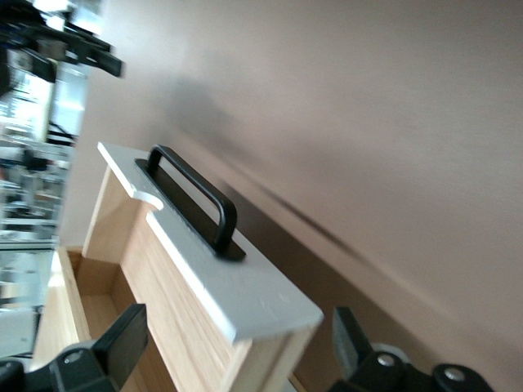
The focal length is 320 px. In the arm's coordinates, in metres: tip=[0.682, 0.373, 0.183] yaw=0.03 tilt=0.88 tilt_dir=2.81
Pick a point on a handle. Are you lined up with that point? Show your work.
Handle: at (216, 237)
Spot straight below the gripper: (387, 286)
Error right in the image ≈ -0.070 m
Error up in the image ≈ 0.042 m
Image right, in the arm's axes = (cos(yaw), sin(yaw)) = (cos(0.03), sin(0.03)) = (1.000, 0.030)
Image up, in the arm's axes = (-sin(yaw), cos(yaw)) = (-0.030, 1.000)
Move = error right × image right + error up × image up = -0.070 × (1.000, 0.030) + 0.042 × (-0.030, 1.000) = (-0.071, 0.040) m
Goal = tip + move = (0.682, 0.373) + (-0.071, 0.040) = (0.611, 0.413) m
Length of the move = √((-0.071)² + 0.040²) = 0.081 m
Lined up (within 0.02 m)? 0.081 ≥ 0.02, so no
